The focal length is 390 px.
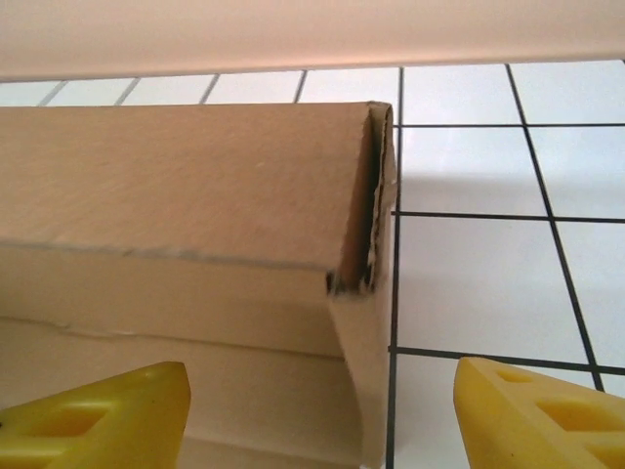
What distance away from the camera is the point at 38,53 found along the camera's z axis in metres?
0.49

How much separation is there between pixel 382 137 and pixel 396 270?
17.2cm

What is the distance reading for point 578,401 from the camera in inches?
2.73

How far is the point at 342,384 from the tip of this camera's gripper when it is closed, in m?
0.12

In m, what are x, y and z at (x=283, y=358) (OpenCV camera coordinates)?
(-0.016, 0.067, 0.217)

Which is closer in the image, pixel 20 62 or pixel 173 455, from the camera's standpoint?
pixel 173 455

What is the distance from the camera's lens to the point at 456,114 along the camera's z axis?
33.2cm

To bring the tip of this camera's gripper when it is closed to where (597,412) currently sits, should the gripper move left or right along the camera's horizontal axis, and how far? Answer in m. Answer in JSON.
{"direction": "right", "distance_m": 0.048}

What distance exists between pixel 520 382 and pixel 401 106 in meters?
0.31

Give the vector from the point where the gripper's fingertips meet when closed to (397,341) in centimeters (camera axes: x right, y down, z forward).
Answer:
(4.6, 2.3, 12.2)

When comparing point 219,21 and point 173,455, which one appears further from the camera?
point 219,21

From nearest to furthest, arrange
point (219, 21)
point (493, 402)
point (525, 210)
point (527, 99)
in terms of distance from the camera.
point (493, 402) → point (525, 210) → point (527, 99) → point (219, 21)

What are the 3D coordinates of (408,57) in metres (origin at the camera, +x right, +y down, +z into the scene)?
(0.103, -0.194, 0.411)

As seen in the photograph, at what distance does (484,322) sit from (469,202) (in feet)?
0.30

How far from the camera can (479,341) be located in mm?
209

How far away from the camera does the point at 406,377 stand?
0.664 feet

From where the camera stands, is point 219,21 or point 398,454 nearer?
point 398,454

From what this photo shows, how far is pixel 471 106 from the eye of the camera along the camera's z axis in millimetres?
337

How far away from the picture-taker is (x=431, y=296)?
22.9 centimetres

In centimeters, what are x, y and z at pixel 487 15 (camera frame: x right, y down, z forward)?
(17.1, -21.8, 37.2)

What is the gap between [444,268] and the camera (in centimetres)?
24.0

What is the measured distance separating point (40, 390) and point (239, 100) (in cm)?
29.5

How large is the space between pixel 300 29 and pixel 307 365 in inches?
14.02

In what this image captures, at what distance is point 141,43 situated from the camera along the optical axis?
457mm

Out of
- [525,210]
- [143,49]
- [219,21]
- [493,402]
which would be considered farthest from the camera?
[143,49]

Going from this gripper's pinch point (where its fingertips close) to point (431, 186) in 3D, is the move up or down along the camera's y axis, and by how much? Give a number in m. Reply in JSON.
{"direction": "up", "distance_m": 0.073}
